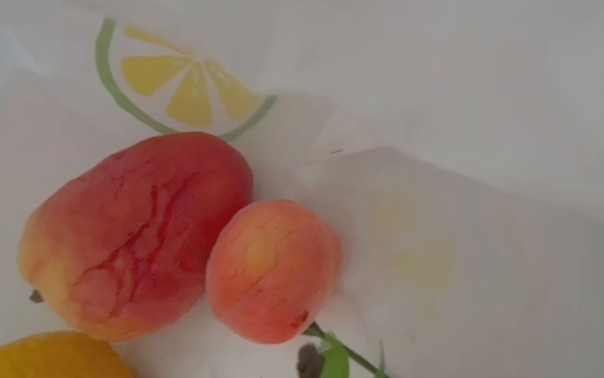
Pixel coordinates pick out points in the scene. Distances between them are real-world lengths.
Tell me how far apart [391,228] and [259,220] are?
45 millimetres

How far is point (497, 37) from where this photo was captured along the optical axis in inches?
6.73

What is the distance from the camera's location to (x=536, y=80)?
0.534 feet

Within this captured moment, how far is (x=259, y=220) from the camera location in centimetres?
15.0

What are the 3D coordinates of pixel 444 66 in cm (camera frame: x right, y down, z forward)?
(5.1, -4.0, 17.3)

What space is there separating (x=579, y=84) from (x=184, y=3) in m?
0.159

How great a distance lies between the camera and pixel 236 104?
197 mm

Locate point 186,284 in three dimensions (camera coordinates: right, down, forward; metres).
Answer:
(-0.038, 0.030, 0.163)

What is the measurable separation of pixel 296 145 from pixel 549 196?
0.284 feet

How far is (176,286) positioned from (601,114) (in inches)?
5.77

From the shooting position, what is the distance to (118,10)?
0.754ft

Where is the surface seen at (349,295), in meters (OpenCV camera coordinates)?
(0.017, 0.034, 0.160)

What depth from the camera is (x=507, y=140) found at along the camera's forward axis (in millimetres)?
159

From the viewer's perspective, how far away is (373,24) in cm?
18.6

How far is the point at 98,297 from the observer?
0.503 feet

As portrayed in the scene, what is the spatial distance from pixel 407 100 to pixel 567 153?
0.177ft

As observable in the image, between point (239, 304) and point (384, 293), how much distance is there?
47 mm

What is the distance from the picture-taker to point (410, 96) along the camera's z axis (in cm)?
17.3
